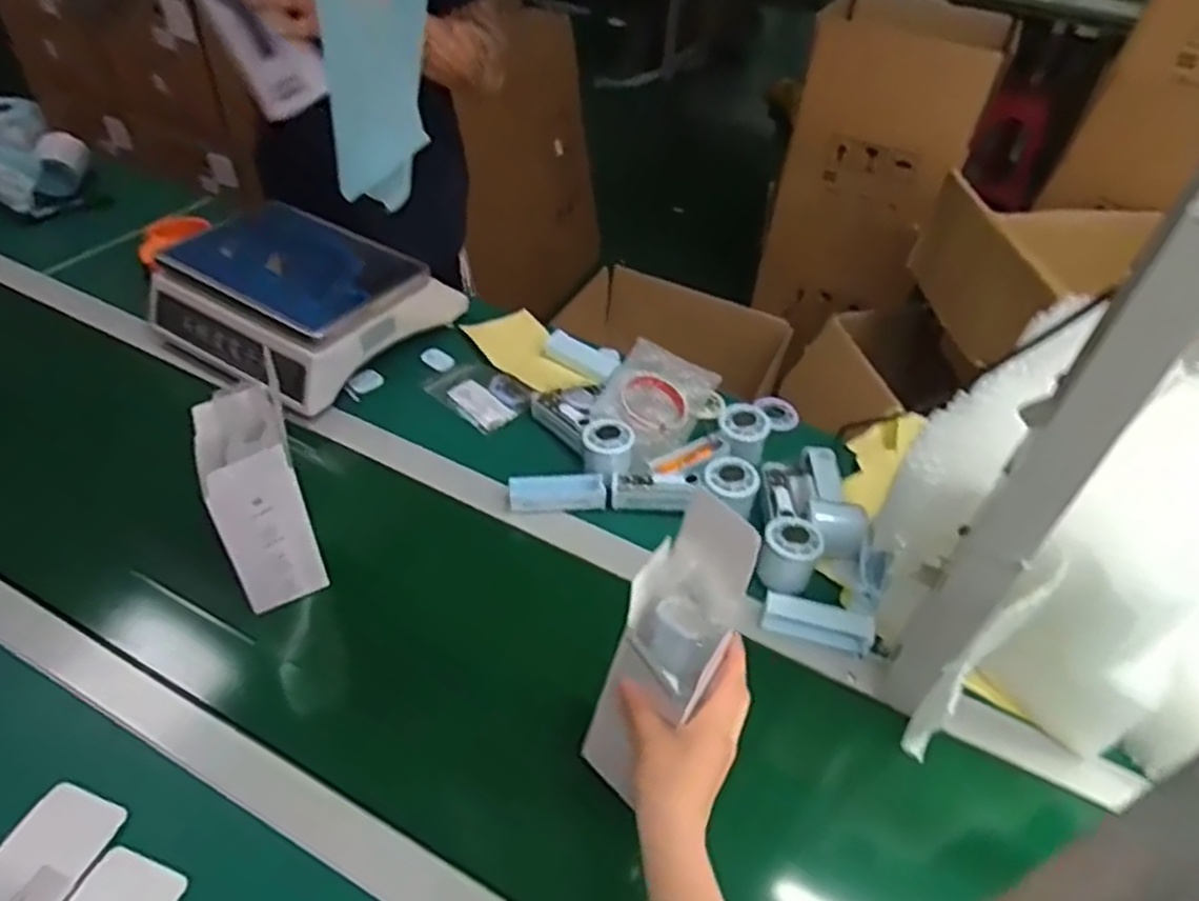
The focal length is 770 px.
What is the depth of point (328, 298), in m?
0.919
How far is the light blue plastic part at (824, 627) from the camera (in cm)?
73.1
